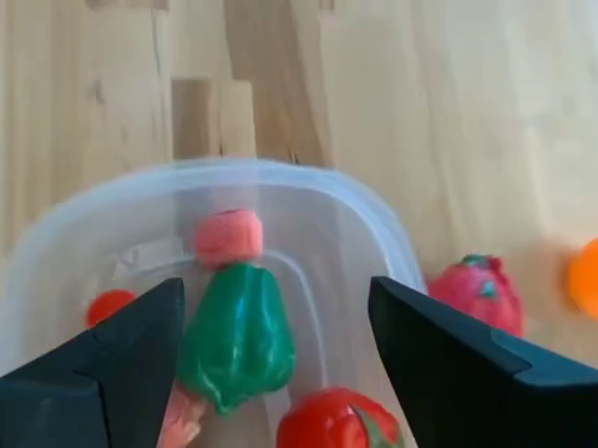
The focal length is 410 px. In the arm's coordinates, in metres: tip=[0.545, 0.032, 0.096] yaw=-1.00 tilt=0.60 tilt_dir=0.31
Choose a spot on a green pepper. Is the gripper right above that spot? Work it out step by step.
Green pepper: at (236, 329)
Spot straight below the gripper: (245, 301)
Gap right in the picture ~ -0.005 m
Gap up in the picture ~ -0.011 m
Picture right, in the arm's axes = (cos(yaw), sin(yaw)) = (cos(-1.00), sin(-1.00)) = (0.540, -0.841)
Picture up, in the arm's axes = (-sin(yaw), cos(yaw)) = (0.841, 0.540)
Move = gap right * picture right + gap up * picture up = -0.005 * (0.540, -0.841) + (-0.011) * (0.841, 0.540) = (-0.012, -0.002) m
Goal = tip + move = (0.545, 0.032) + (-0.012, -0.002) = (0.533, 0.030) m
Distance to move = sqrt((-0.012)**2 + (-0.002)**2) = 0.012 m
Lined up (within 0.02 m)? 0.012 < 0.02, so yes
